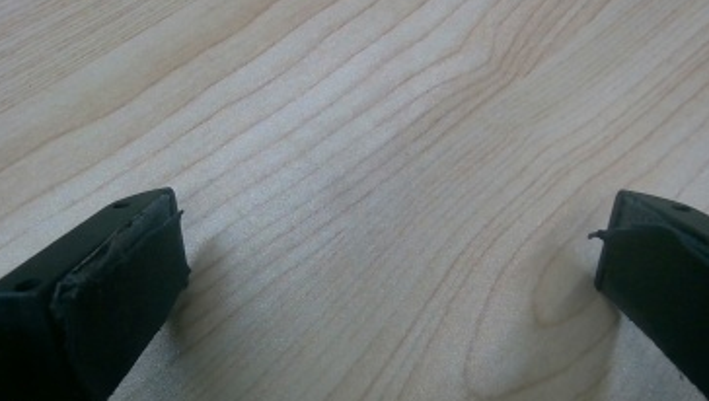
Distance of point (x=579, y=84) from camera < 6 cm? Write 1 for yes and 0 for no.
0
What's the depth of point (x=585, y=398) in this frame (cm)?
Around 8.6 cm.
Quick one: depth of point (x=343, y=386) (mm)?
Around 87 mm.
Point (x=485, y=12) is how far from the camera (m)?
Around 0.126 m.
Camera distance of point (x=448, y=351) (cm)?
Around 9.0 cm.
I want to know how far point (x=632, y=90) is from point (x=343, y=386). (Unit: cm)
Around 10.8 cm.
